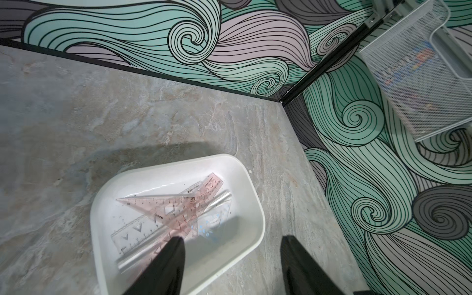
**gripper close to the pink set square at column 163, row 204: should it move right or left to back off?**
right

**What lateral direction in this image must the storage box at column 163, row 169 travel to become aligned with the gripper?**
right

